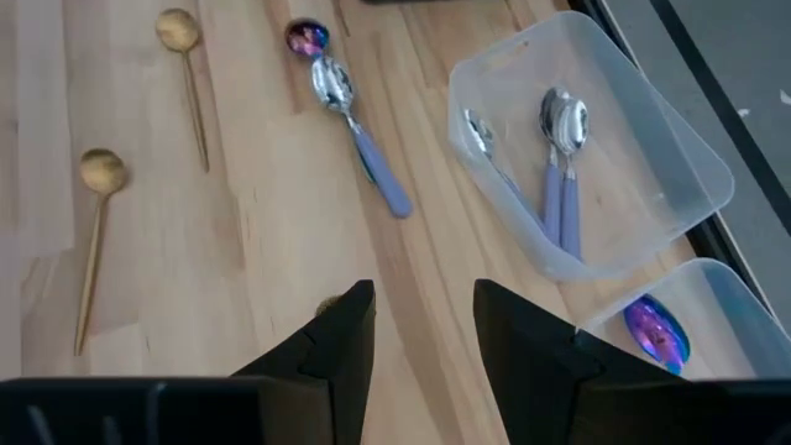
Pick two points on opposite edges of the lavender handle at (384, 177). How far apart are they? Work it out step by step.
Real size ≈ 10.7 cm
Edges: (350, 119), (407, 217)
Apparent size = √((407 - 350)² + (217 - 119)²) = 113 px
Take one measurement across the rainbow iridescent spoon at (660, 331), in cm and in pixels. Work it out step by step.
Real size ≈ 3.6 cm
Edges: (643, 349), (674, 319)
Apparent size = √((674 - 643)² + (349 - 319)²) = 43 px
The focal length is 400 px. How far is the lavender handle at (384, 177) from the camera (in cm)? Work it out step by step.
Depth = focal length · real size / apparent size = 400 · 10.7 / 113 = 37.9 cm
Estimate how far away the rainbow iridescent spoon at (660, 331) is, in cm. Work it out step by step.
Depth = focal length · real size / apparent size = 400 · 3.6 / 43 = 33.5 cm
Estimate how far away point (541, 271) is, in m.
0.34
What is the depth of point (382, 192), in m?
0.36
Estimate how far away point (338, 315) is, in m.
0.08
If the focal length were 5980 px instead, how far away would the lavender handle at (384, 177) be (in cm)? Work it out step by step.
Depth = focal length · real size / apparent size = 5980 · 10.7 / 113 = 566.2 cm
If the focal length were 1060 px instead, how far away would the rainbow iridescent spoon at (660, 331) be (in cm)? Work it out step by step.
Depth = focal length · real size / apparent size = 1060 · 3.6 / 43 = 88.7 cm
